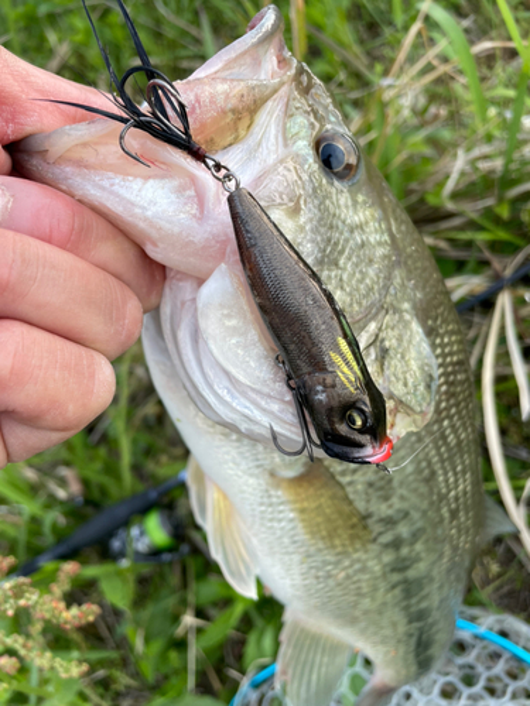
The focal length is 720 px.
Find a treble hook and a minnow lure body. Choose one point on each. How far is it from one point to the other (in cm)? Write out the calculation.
Treble hook: at (301, 420), depth ≈ 16.4 cm
Minnow lure body: at (310, 340), depth ≈ 15.3 cm
Gap across the image ≈ 1.8 cm
Depth gap = 16.4 − 15.3 = 1.1 cm
Total distance = √(gap across the image² + depth gap²) = √(1.8² + 1.1²) = 2.1 cm
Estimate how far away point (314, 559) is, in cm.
22.7
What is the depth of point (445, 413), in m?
0.21
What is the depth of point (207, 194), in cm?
15.3
